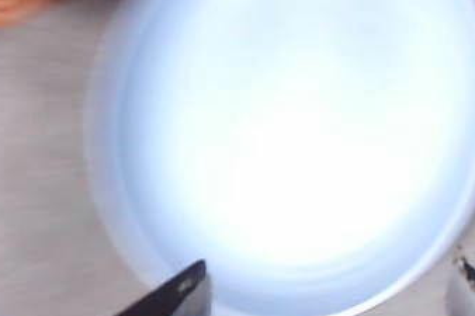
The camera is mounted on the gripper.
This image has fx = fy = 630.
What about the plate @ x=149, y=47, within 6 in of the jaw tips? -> No
